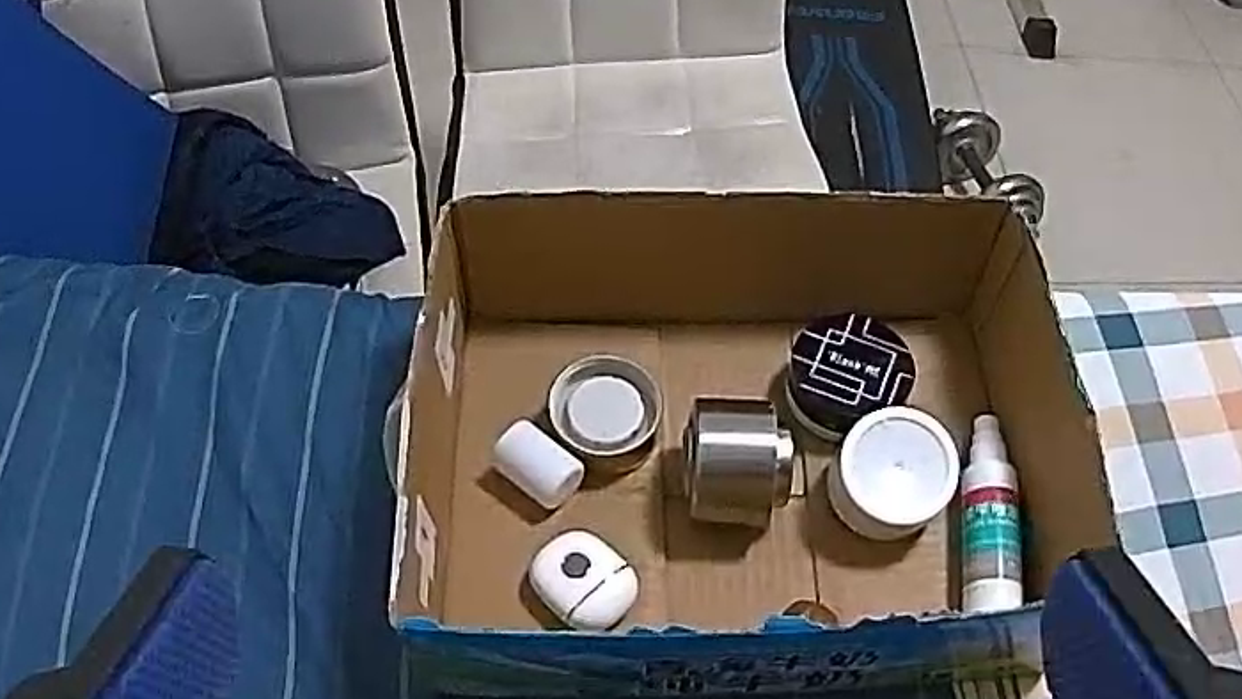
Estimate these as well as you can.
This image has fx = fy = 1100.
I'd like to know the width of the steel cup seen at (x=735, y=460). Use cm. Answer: 6.0cm
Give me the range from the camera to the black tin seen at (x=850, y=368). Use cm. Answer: 60.3cm
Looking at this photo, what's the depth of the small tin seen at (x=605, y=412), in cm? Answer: 59.0cm
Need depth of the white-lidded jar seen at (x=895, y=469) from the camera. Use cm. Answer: 54.8cm
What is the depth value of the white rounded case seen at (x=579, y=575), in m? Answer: 0.527m
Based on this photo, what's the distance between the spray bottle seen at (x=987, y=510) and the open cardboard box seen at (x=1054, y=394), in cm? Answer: 7.0cm
